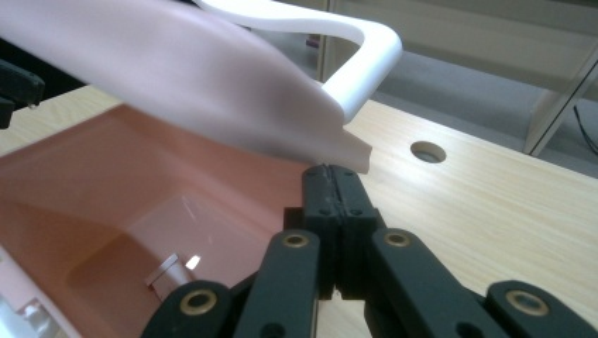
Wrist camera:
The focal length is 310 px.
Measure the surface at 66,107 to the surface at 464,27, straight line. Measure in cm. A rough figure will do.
147
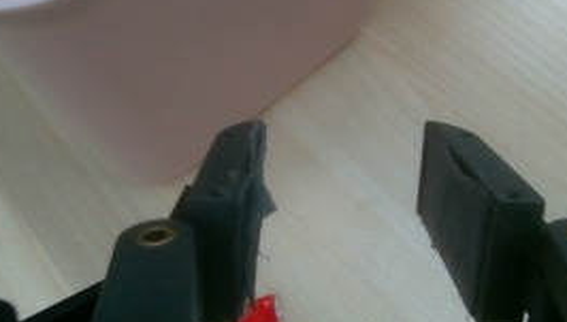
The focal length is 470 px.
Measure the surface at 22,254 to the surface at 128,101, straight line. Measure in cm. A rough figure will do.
10
